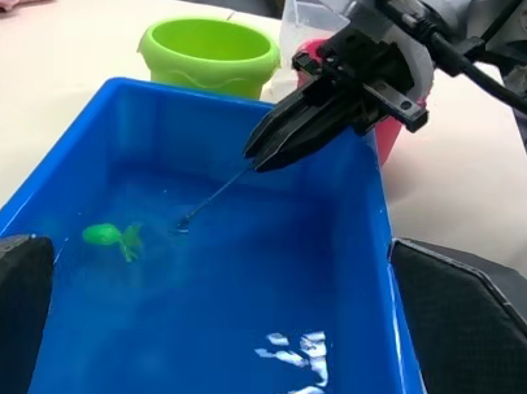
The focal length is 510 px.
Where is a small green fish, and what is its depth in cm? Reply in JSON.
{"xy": [103, 232], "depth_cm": 32.5}
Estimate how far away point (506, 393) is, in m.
0.064
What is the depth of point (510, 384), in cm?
6.3
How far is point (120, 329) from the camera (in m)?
0.271
